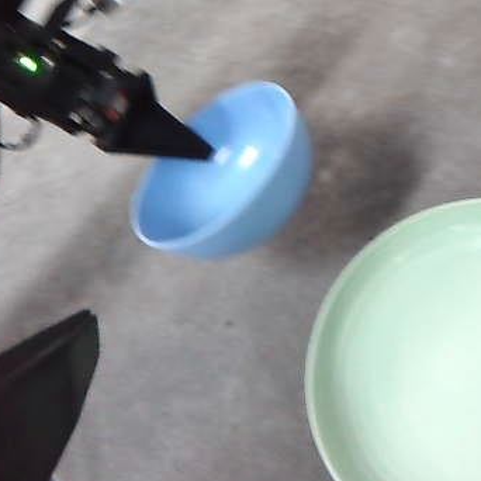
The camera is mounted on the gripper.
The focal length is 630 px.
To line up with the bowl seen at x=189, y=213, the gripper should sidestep left.
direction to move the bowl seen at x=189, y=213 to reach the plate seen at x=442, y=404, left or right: right
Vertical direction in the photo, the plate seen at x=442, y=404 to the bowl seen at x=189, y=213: up.
